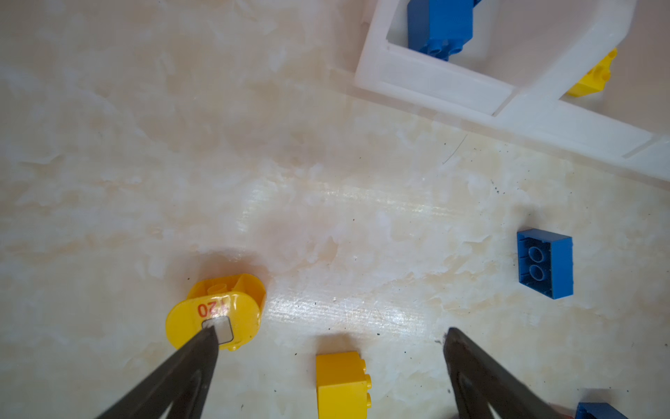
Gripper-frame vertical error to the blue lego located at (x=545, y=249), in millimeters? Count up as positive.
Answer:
-32
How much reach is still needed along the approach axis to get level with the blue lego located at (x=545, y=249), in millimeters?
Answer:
97
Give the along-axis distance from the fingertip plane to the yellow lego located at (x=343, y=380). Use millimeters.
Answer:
46
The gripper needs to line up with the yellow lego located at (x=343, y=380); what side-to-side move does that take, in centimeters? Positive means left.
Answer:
-1.1
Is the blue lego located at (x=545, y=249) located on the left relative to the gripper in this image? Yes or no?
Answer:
no
